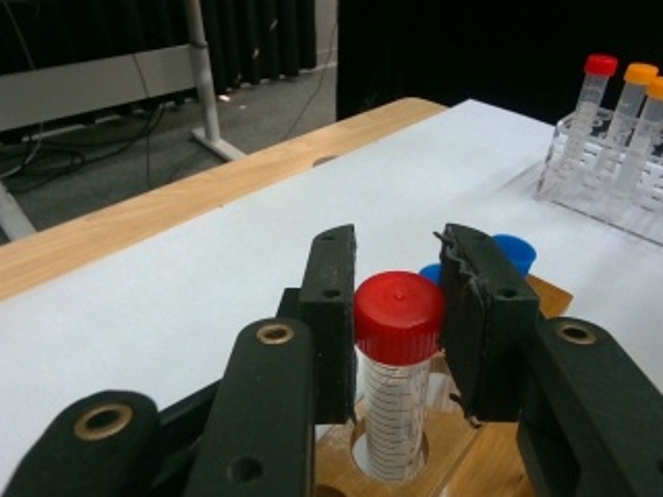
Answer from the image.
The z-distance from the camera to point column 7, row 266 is 35.4 cm.
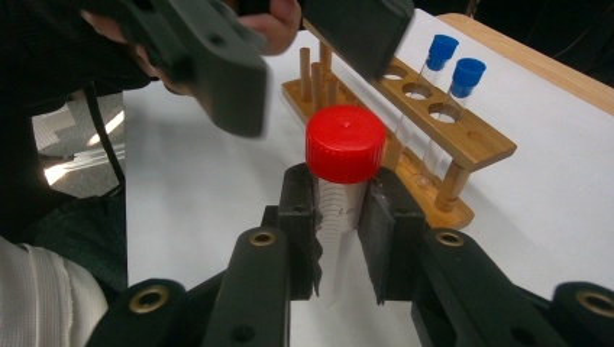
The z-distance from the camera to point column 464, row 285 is 5.5 cm.
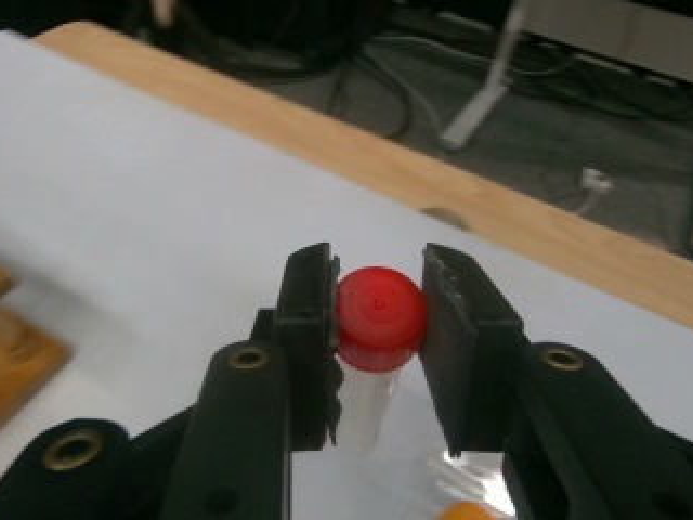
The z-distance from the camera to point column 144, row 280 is 33.0 cm.
